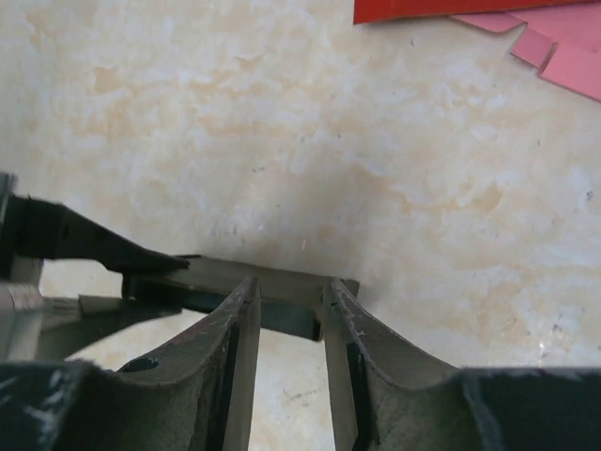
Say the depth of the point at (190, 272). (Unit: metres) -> ~0.255 metres
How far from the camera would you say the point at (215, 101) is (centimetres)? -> ~34.1 centimetres
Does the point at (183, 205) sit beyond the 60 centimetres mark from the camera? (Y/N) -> N
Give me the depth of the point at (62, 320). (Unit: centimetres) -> ~18.0 centimetres
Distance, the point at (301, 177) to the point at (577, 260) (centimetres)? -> ~18.9 centimetres
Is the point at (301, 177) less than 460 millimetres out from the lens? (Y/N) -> Y
